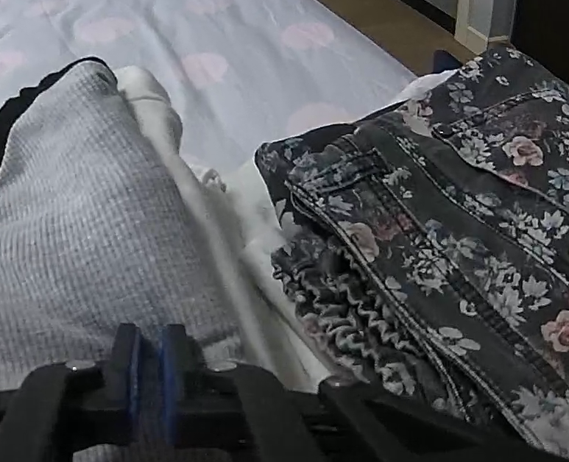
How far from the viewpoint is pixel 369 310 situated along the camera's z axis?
0.215 meters

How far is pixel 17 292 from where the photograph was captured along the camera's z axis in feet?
0.459

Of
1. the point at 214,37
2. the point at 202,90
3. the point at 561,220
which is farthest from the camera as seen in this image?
the point at 214,37

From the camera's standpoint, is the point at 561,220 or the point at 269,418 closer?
the point at 269,418

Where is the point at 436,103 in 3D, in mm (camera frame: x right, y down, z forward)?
(90, -71, 308)

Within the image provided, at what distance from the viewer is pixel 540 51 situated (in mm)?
1487

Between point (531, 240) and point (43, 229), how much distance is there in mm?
194

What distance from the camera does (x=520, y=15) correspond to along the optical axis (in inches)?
59.46

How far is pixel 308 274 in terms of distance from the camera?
0.235m

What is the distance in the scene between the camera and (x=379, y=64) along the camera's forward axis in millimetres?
568

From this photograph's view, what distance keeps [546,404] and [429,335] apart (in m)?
0.050

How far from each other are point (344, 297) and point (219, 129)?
28.9 centimetres

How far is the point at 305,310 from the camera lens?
0.226 metres

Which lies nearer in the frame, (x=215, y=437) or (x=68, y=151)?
(x=215, y=437)

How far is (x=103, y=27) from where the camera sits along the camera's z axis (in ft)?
2.110

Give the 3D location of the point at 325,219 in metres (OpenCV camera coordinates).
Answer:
(0.018, -0.005, 0.239)

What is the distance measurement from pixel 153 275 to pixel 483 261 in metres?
0.140

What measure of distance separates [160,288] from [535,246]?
16.3cm

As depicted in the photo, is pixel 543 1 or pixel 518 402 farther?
pixel 543 1

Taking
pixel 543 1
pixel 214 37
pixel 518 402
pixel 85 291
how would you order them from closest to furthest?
1. pixel 85 291
2. pixel 518 402
3. pixel 214 37
4. pixel 543 1

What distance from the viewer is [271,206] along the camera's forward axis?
280 mm

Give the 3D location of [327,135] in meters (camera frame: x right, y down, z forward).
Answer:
(0.023, -0.049, 0.284)
